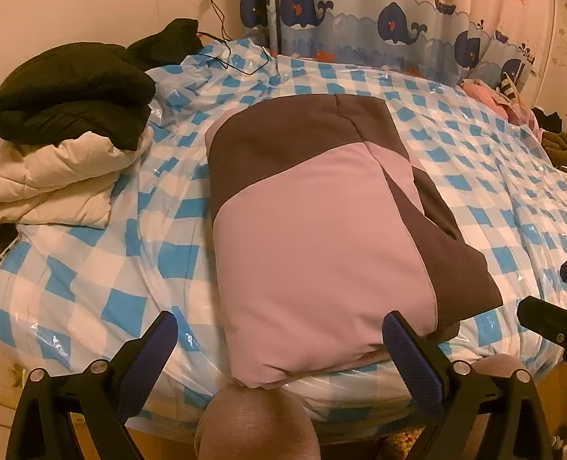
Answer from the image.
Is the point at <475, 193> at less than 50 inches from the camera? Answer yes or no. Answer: Yes
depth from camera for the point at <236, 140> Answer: Roughly 12.5 inches
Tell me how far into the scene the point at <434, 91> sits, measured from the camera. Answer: Roughly 31.2 inches
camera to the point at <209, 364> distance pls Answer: Roughly 9.9 inches
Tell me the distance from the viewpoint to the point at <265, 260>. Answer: Roughly 8.5 inches
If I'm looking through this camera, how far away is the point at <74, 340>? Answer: Roughly 8.9 inches
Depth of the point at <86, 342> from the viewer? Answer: Roughly 9.1 inches
